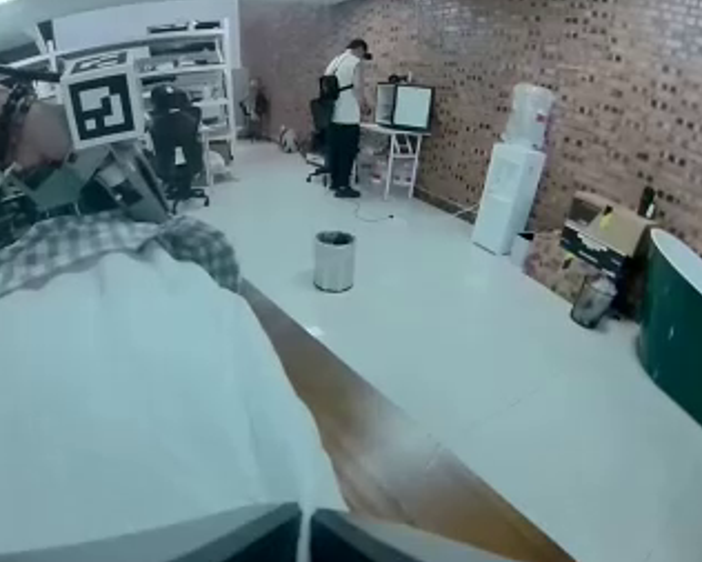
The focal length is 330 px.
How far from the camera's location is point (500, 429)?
1240 mm

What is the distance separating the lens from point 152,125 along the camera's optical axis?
8.817ft

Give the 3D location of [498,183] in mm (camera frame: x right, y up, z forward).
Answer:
(1162, 785, 2622)

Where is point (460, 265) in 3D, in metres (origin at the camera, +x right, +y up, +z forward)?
(0.815, 0.126, 2.520)

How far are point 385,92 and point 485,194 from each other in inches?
68.07

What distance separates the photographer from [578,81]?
225.9 cm

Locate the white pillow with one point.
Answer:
(92,389)

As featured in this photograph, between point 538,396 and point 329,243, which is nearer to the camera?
point 538,396

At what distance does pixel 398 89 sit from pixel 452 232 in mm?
1567

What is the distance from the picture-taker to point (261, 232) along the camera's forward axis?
9.040ft

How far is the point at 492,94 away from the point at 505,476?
312.3cm

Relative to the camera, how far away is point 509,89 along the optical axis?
276.8 centimetres

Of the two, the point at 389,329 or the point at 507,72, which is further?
the point at 507,72

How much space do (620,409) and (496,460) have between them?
842 millimetres

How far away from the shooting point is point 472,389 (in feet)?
4.683

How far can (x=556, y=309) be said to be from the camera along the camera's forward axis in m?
2.130

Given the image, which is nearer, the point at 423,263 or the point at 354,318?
the point at 354,318

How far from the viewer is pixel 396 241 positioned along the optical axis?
9.132ft
